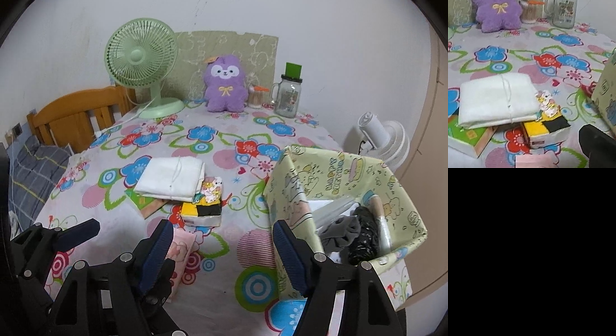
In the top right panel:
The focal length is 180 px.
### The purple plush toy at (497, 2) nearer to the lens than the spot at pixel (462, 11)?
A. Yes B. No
A

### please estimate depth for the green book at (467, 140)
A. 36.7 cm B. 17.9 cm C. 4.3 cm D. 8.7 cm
B

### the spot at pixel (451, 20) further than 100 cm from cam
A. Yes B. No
B

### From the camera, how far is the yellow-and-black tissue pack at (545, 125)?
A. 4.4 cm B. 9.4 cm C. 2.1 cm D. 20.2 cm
D

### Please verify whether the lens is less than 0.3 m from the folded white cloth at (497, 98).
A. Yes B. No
A

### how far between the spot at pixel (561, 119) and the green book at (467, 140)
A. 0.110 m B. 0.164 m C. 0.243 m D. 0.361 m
A

